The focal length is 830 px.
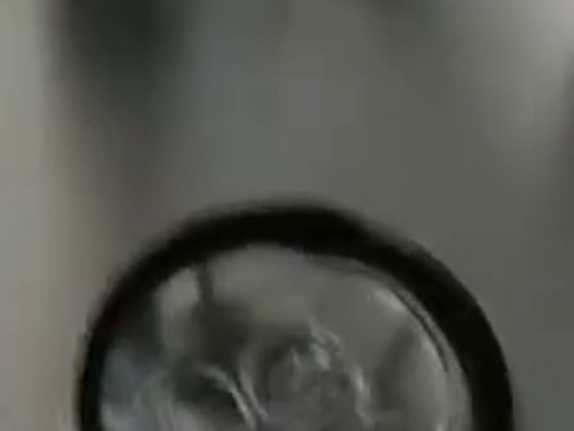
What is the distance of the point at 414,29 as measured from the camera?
0.379 metres

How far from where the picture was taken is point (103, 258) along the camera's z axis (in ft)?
0.958

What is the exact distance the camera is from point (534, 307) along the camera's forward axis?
30.0cm

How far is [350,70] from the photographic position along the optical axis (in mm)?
360

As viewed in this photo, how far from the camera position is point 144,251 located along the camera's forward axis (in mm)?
299

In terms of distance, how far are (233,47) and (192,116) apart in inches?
1.75

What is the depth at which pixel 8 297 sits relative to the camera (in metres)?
0.279

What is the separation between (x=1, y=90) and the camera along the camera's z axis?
0.333m

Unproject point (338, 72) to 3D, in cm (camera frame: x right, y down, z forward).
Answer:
(2.1, -6.2, 35.9)

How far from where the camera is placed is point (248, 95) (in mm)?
345

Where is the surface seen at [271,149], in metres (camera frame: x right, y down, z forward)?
(-0.007, -0.027, 0.330)

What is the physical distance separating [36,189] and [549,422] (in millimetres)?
196

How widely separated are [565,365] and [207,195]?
13.9cm

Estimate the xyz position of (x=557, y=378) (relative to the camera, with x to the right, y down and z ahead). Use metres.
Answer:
(0.089, 0.054, 0.285)

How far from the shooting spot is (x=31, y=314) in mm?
276

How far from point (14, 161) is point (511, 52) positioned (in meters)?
0.222
